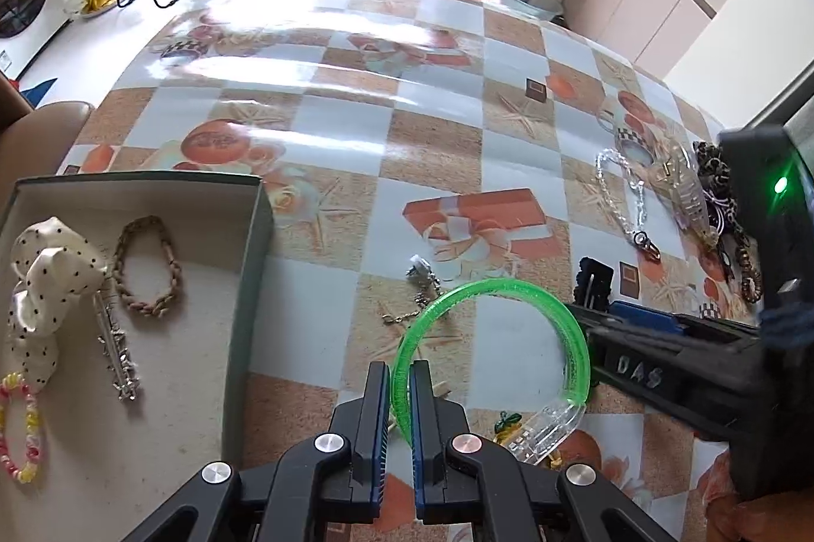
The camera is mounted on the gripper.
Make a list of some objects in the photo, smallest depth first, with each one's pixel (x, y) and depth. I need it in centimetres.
1. clear plastic hair clip: [539, 435]; 12.4 cm
2. silver hair clip: [112, 338]; 15.0 cm
3. brown braided bracelet: [157, 308]; 15.9 cm
4. silver hair clip: [420, 271]; 19.7 cm
5. silver chain bracelet: [636, 233]; 23.2 cm
6. clear plastic hair clip: [676, 177]; 24.8 cm

